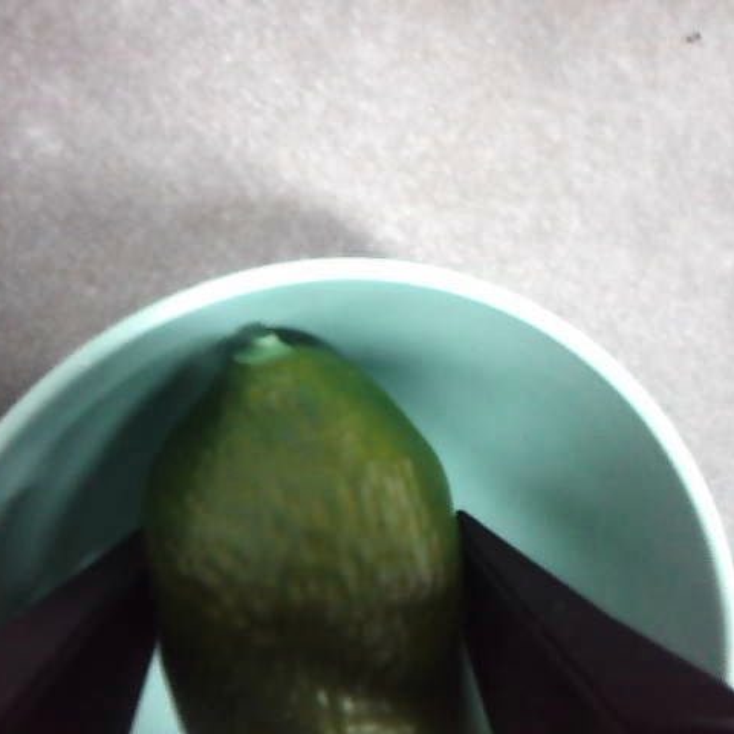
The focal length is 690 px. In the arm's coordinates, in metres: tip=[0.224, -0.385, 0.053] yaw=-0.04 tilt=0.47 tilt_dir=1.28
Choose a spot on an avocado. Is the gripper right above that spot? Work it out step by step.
Avocado: pixel (303, 528)
Spot straight below the gripper: (316, 534)
Gap right in the picture ~ -0.006 m
Gap up in the picture ~ 0.007 m
Picture right, in the arm's axes = (cos(yaw), sin(yaw)) = (cos(-0.04), sin(-0.04)) = (0.999, -0.040)
Picture up, in the arm's axes = (-sin(yaw), cos(yaw)) = (0.040, 0.999)
Move = gap right * picture right + gap up * picture up = -0.006 * (0.999, -0.040) + 0.007 * (0.040, 0.999) = (-0.006, 0.007) m
New position = tip + move = (0.224, -0.385) + (-0.006, 0.007) = (0.218, -0.378) m
Distance to move = sqrt((-0.006)**2 + 0.007**2) = 0.009 m
Lined up (within 0.02 m)? 0.009 < 0.02, so yes
